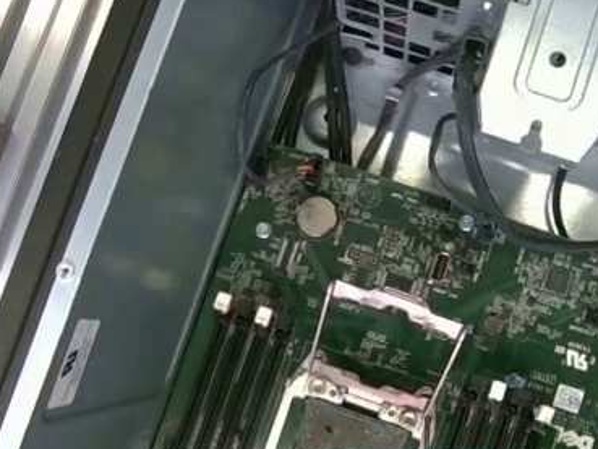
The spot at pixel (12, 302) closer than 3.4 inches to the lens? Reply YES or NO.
NO
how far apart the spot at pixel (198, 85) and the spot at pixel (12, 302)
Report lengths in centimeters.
9.7 centimeters
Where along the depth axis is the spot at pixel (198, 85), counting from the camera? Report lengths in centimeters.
Estimated at 23.3 centimeters.
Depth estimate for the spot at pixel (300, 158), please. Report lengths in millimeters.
About 329 millimeters from the camera.
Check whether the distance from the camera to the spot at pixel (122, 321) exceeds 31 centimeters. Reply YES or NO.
NO
